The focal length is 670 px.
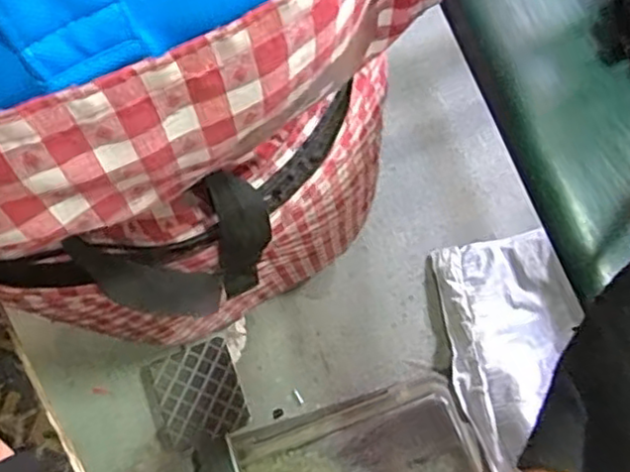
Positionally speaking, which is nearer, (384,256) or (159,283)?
(159,283)

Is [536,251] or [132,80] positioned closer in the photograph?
[132,80]

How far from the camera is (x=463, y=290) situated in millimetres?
1199

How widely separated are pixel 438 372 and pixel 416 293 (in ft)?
0.482

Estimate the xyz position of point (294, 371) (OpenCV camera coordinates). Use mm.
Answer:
(-37, 247, 1223)

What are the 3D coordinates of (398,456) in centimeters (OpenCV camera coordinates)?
(13.8, 36.4, 110.6)

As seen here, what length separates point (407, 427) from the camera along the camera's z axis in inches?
44.48

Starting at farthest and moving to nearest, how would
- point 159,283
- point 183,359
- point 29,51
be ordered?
point 183,359 > point 159,283 > point 29,51

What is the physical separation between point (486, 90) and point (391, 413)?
77.1cm

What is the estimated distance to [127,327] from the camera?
0.647 metres

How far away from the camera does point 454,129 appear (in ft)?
4.237

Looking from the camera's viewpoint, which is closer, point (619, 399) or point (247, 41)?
point (247, 41)

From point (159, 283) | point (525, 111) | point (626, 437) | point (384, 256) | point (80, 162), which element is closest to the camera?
point (80, 162)

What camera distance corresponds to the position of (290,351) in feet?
4.039

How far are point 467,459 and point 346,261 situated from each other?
40.1 cm

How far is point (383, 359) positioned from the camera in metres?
1.215

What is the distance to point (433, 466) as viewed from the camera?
3.596 feet

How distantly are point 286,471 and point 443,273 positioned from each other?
17.34 inches

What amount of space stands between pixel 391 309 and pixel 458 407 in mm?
206

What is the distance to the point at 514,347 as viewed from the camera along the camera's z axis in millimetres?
1167

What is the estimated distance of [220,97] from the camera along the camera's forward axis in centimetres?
19.2

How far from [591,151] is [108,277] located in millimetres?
340

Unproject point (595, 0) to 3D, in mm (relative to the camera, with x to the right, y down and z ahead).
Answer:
(207, -174, 495)
